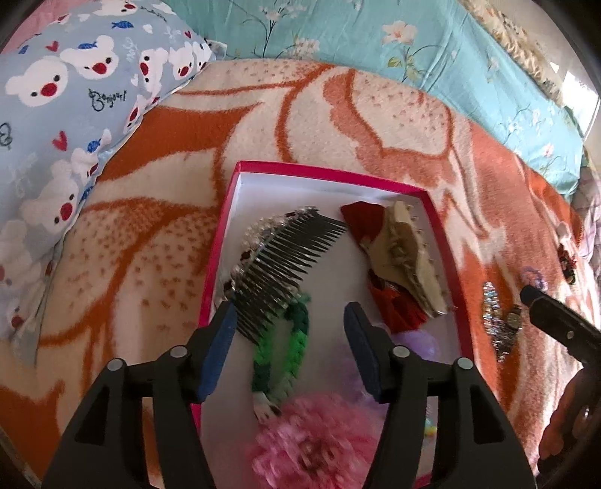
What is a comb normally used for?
tidying or holding hair
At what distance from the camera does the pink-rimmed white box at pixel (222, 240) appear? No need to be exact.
Looks like 17 cm.
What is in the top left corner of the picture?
a light blue pillow with white bears
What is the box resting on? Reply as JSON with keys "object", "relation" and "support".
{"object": "box", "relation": "on", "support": "orange and cream patterned blanket"}
